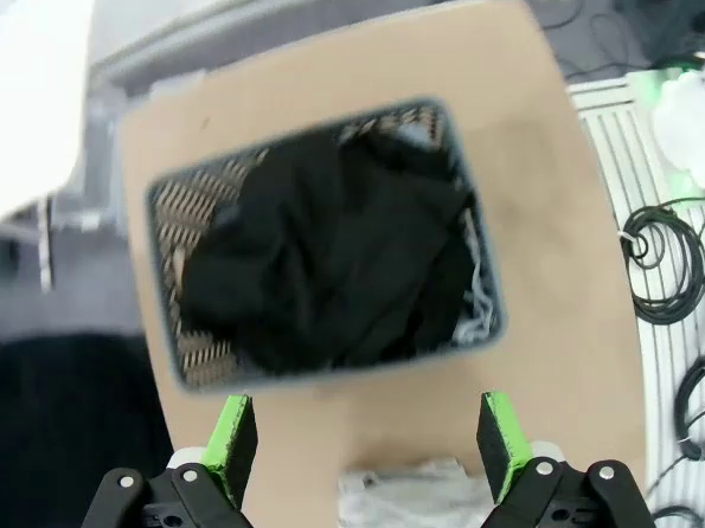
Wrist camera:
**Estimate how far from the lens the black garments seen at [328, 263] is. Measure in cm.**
32.1

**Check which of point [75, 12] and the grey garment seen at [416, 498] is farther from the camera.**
point [75, 12]

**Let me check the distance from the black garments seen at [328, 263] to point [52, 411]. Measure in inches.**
17.2

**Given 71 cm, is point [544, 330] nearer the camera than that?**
Yes.

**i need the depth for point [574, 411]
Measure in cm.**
42.5

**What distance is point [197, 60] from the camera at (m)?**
1.541

